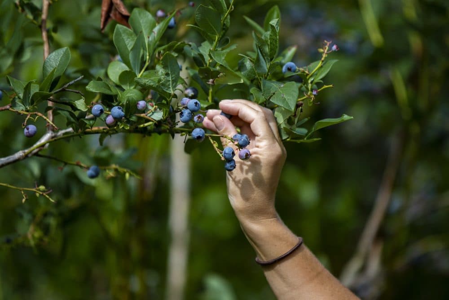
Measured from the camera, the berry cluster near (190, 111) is 35 in away.
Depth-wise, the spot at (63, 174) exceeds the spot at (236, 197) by 11 in.
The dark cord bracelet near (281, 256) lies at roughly 39 in from the camera.
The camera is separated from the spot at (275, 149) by 37 in.
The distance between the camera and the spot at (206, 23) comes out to 36 in.
